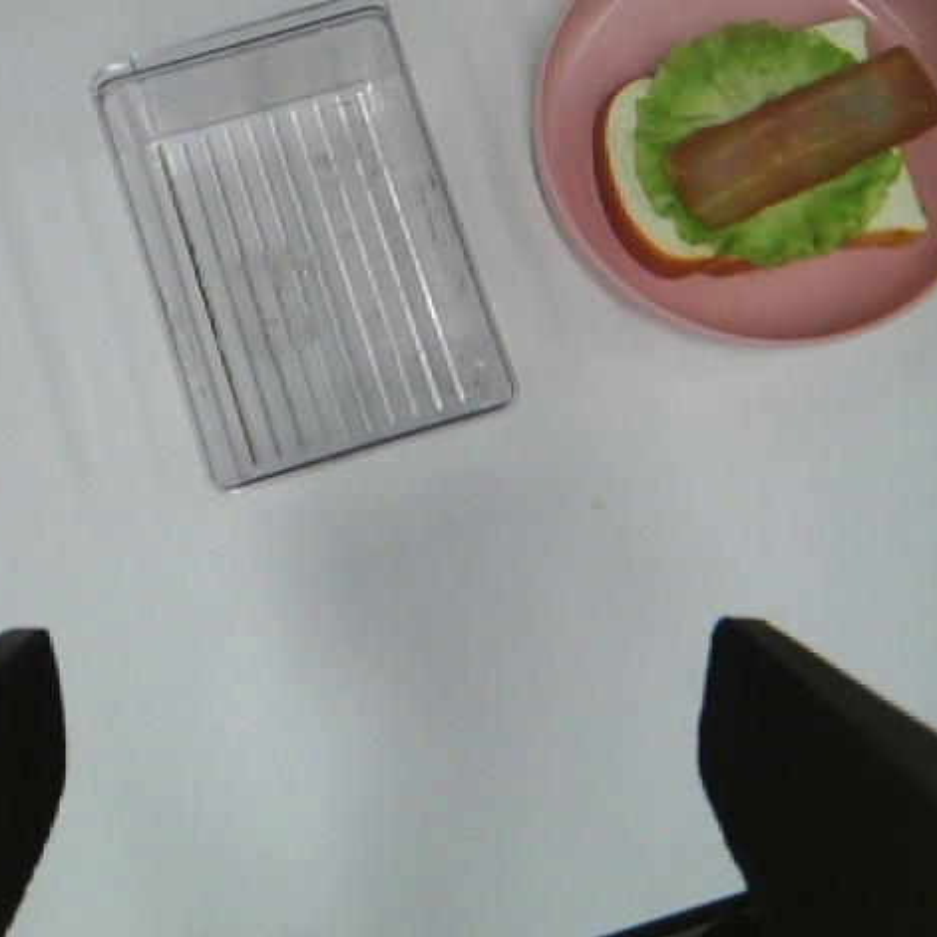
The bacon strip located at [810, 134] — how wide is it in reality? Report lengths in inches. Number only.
1.7
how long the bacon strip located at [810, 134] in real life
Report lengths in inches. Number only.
4.9
